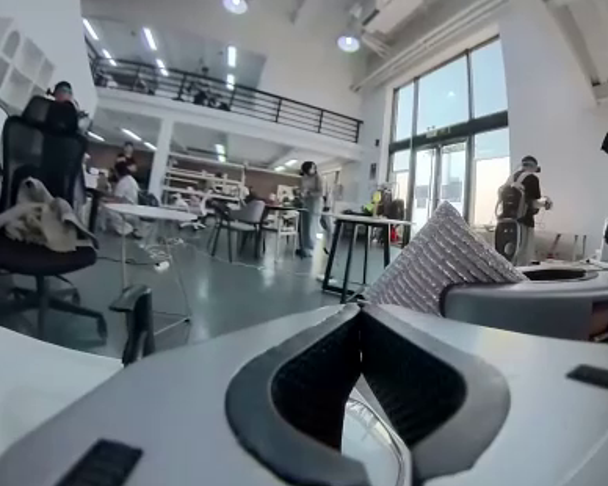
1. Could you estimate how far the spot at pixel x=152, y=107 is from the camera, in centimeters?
About 438.4 centimeters
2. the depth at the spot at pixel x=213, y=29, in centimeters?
About 445.0 centimeters
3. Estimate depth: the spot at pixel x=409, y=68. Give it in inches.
About 166.7 inches
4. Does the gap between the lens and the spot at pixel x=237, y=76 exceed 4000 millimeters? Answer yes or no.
Yes
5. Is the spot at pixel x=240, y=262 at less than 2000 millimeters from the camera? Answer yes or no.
No
